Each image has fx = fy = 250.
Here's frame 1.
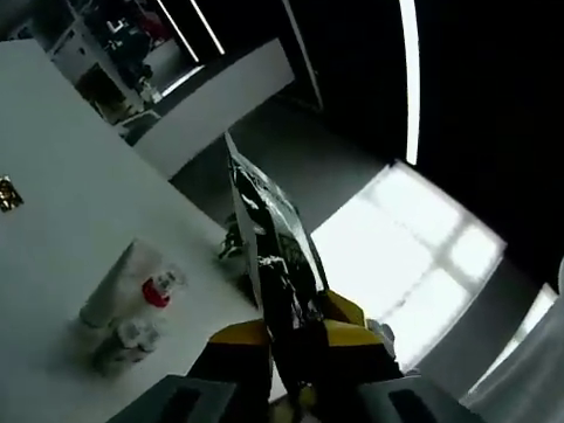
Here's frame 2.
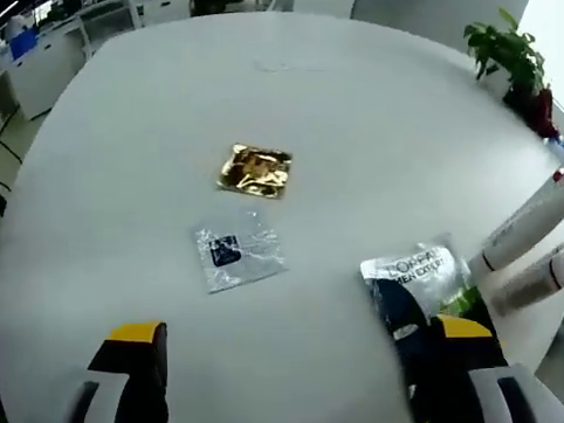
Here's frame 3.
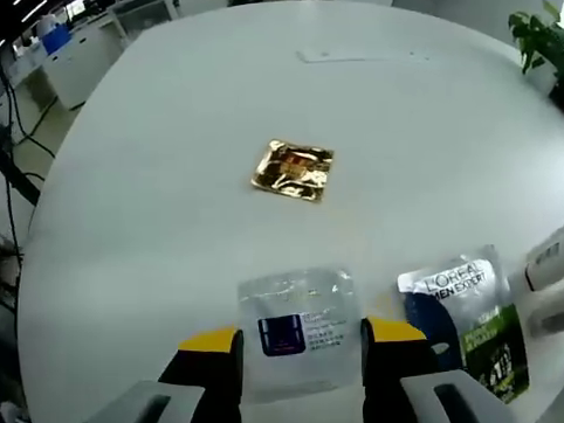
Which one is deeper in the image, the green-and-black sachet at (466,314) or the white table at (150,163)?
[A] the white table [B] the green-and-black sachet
[A]
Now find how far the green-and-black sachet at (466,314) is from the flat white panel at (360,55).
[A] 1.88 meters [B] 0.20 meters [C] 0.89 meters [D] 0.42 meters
[D]
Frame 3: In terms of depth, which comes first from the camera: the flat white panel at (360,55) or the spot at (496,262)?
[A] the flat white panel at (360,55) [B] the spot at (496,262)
[B]
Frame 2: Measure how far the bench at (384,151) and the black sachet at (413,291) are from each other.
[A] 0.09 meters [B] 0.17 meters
[B]
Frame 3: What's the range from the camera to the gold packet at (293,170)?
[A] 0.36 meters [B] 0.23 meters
[B]
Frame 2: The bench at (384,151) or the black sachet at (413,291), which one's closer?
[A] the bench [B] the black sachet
[B]
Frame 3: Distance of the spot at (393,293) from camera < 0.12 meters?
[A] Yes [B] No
[B]
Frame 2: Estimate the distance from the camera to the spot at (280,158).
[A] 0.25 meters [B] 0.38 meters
[A]
